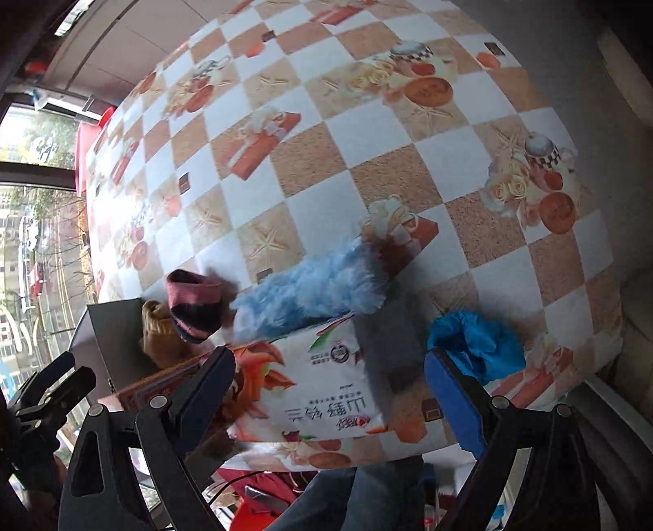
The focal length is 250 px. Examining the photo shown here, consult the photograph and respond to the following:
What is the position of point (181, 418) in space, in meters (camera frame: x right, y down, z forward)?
(-0.049, 0.046, 0.064)

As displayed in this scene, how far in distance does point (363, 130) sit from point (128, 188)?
382 millimetres

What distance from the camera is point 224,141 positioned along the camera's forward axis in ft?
0.82

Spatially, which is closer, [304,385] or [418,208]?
[304,385]

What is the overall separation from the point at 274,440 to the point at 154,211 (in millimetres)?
328

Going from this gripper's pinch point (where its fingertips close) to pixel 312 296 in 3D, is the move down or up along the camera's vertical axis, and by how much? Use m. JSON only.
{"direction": "up", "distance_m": 0.024}

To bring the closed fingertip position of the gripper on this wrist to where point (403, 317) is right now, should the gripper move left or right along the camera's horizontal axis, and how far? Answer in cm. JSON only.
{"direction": "right", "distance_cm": 6.5}

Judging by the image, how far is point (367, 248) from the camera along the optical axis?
0.624ft

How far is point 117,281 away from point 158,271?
0.14 meters

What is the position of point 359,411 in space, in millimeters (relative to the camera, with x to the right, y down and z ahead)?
(22, 95, 163)

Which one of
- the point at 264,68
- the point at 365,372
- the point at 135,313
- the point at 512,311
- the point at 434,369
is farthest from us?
the point at 135,313

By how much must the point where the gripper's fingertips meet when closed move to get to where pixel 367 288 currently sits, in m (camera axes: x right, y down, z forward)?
(0.025, -0.030, 0.045)

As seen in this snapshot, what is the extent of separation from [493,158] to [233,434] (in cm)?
36.1

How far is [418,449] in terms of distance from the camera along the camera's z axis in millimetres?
211

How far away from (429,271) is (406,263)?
0.070 feet

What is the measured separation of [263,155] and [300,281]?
5.71 inches

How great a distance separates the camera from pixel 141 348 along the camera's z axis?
0.27 meters

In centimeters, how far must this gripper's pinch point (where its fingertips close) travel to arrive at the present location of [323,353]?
4.2

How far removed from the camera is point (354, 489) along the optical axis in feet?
1.09

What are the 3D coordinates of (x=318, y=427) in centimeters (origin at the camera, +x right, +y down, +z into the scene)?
(-0.9, 11.5, 17.2)

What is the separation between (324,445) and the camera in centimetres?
23.9

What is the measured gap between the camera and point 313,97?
21.8cm

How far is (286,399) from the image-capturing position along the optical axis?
0.577 ft

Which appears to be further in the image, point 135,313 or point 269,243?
point 135,313

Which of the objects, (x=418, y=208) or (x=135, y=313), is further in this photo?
(x=135, y=313)

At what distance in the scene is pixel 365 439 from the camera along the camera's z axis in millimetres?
226

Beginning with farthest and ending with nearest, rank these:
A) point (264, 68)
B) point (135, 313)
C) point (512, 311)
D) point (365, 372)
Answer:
point (135, 313) > point (264, 68) > point (512, 311) > point (365, 372)
